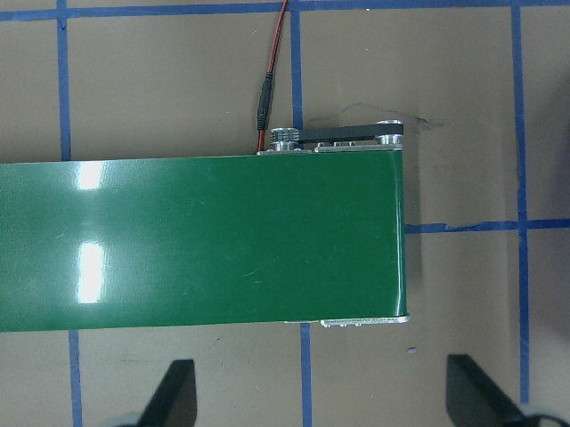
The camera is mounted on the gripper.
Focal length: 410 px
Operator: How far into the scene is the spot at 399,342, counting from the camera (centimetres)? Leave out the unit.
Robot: 44.2
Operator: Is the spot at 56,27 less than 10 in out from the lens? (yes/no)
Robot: No
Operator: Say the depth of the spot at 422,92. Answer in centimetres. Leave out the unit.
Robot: 43.5
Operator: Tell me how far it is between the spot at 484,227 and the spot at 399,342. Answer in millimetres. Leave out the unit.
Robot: 154
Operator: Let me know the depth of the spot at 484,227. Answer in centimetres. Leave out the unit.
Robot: 44.1
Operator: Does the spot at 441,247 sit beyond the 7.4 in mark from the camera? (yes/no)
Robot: Yes
